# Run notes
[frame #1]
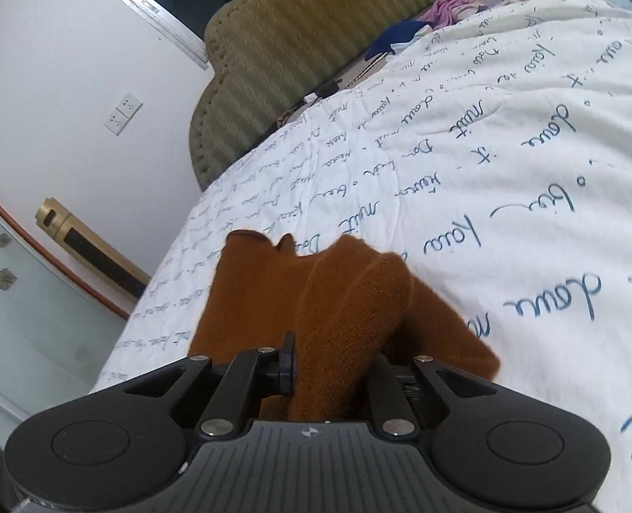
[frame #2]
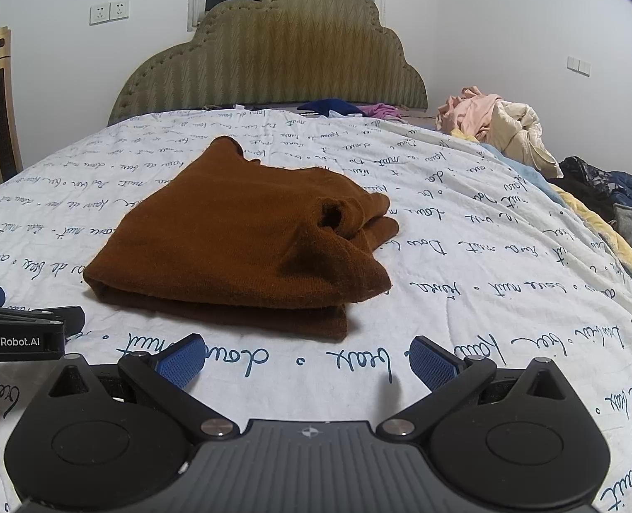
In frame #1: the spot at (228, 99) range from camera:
1083 mm
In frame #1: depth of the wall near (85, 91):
899 mm
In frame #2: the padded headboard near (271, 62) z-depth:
1287 mm
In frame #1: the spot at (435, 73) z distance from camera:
327 mm
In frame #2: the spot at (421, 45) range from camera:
1816 mm
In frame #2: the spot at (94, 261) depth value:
184 mm
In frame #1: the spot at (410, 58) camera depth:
425 mm
